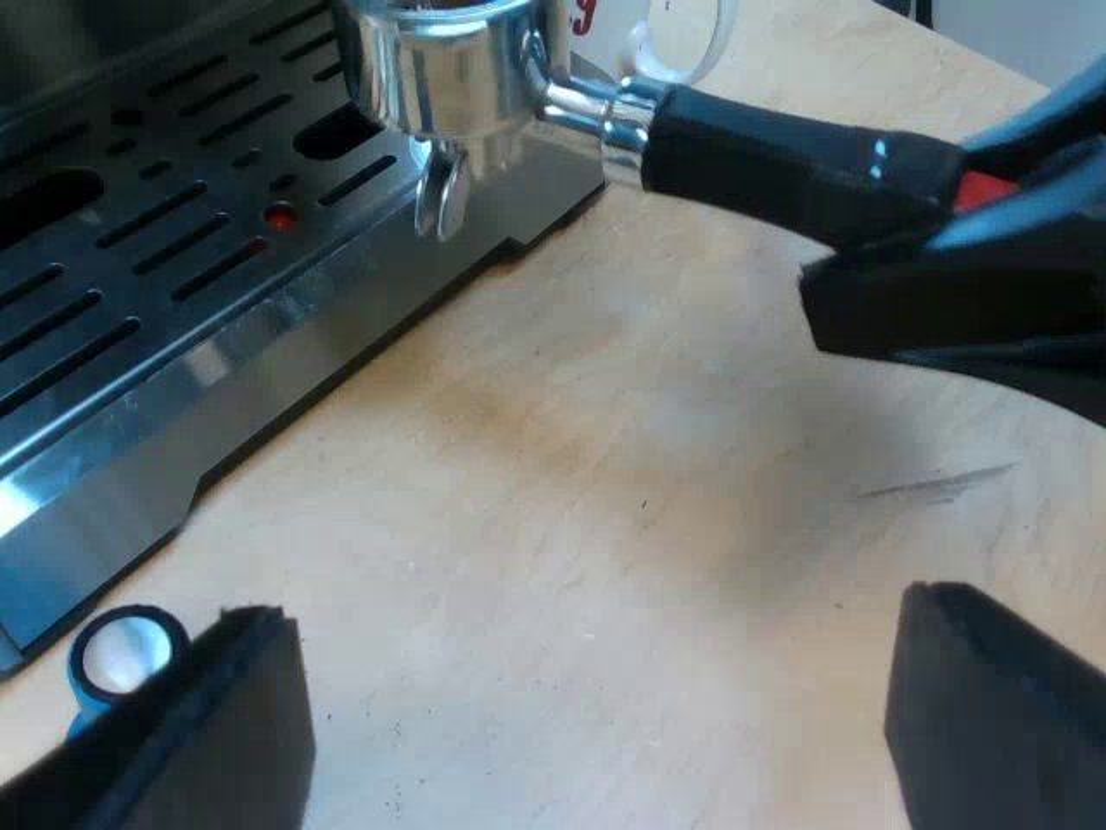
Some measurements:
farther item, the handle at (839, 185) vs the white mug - the white mug
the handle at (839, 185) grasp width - 2.5 cm
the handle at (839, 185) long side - 7.0 cm
